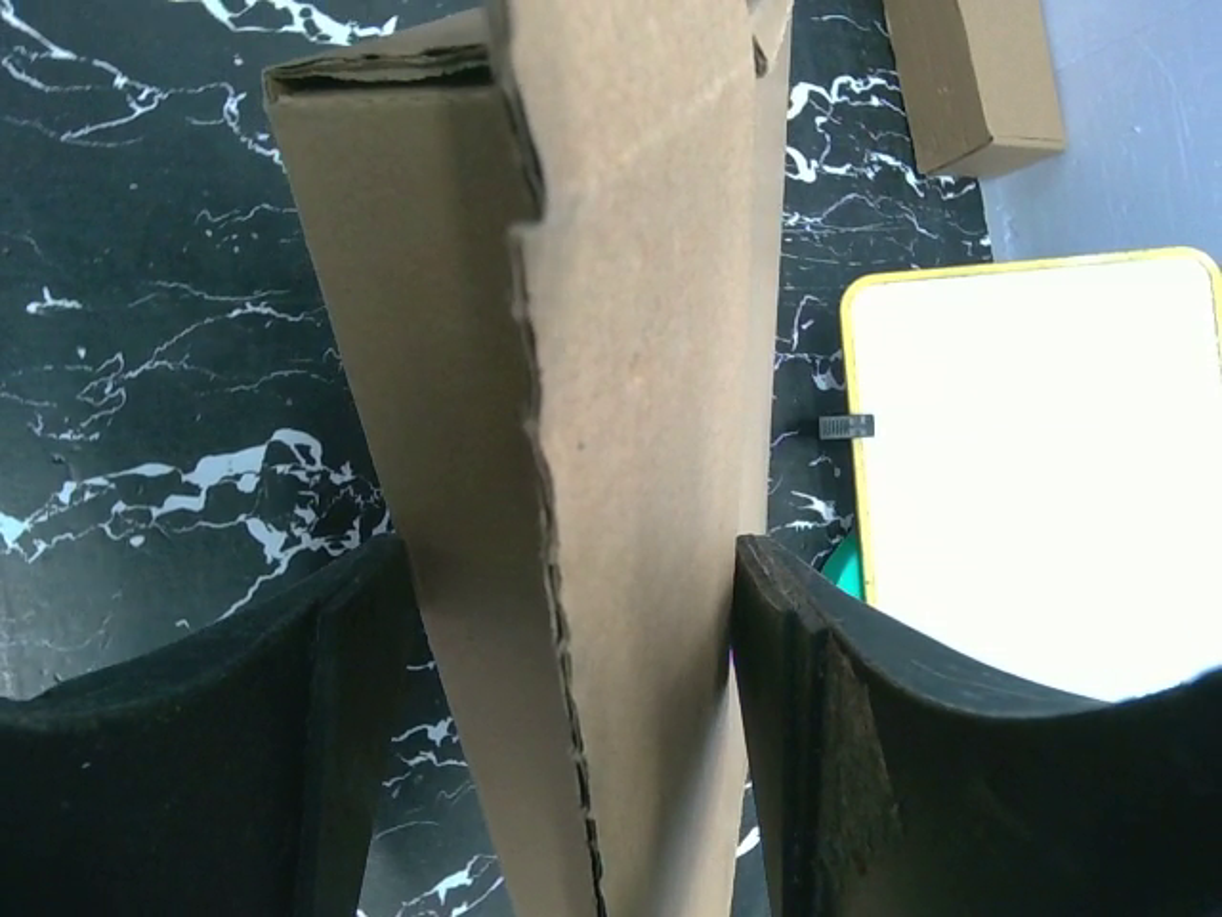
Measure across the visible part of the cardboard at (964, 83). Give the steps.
True size ≈ 10.9 cm
Opposite edges: (903, 95), (1051, 67)
Size in the image = sqrt((1051 - 903)^2 + (95 - 67)^2) = 151 px
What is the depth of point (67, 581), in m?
0.27
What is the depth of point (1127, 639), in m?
0.41
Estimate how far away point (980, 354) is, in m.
0.42
